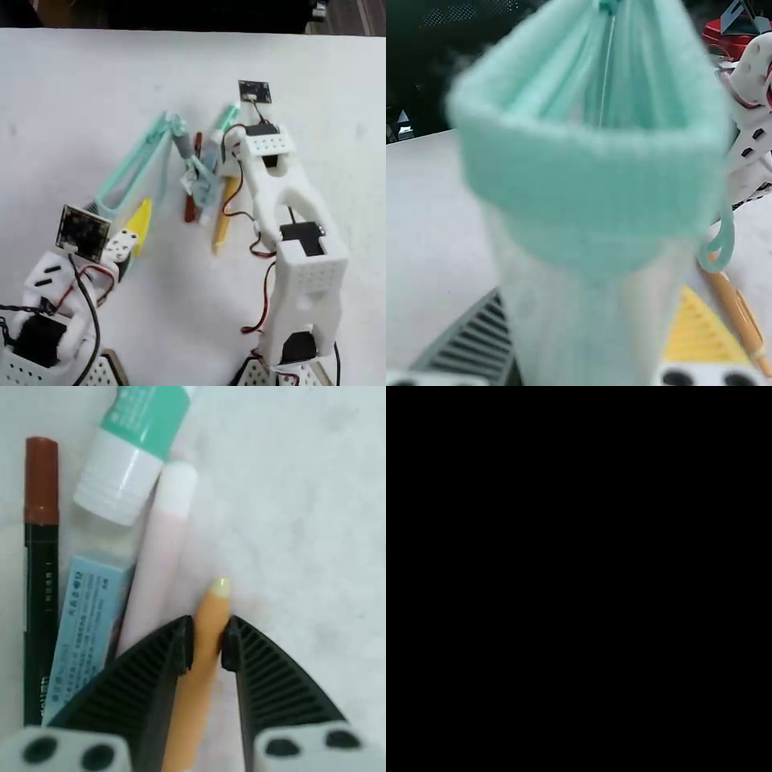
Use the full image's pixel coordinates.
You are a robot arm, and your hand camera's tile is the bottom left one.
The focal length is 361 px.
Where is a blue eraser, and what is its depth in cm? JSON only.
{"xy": [83, 619], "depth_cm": 12.9}
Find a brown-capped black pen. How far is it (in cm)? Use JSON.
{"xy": [38, 579], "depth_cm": 13.1}
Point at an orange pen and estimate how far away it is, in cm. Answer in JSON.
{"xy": [203, 651], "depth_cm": 13.2}
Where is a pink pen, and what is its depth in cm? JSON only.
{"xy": [159, 564], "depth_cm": 13.3}
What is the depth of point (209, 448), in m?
0.138
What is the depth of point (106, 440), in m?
0.117
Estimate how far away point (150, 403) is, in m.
0.115
